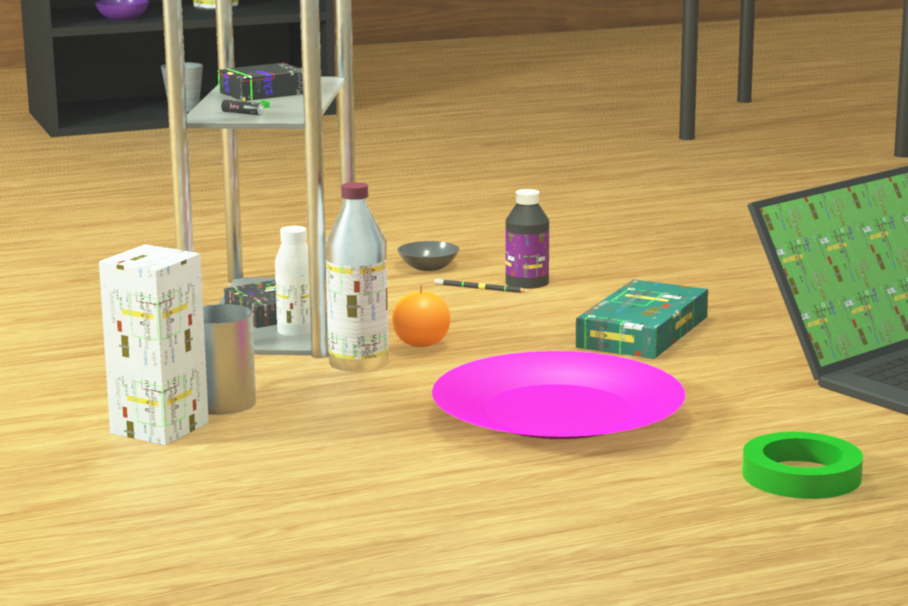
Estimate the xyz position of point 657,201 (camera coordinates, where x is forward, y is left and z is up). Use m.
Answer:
(2.840, -0.313, 0.155)

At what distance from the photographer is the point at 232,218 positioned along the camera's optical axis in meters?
2.403

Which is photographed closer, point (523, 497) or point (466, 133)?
point (523, 497)

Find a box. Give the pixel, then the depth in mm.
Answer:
[154, 343], 1841 mm

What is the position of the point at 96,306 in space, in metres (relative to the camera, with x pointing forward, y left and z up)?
(2.332, 0.452, -0.005)

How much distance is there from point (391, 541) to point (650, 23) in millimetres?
3128

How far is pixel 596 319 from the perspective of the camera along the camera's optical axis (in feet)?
7.026

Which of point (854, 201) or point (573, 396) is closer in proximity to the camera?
point (573, 396)

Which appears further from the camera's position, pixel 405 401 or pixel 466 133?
pixel 466 133

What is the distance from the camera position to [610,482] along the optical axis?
1.769 meters

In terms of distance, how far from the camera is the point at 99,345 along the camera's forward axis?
7.164 feet

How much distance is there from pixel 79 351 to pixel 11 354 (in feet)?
0.254

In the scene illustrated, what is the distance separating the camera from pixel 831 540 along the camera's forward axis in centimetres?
163.7

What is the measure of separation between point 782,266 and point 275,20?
1.627 m

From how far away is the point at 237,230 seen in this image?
241.0cm

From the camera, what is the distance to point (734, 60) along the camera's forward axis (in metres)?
4.081

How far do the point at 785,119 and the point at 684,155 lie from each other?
375mm

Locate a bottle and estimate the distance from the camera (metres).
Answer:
[293,283], 2.173 metres

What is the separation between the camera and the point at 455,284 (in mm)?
2404
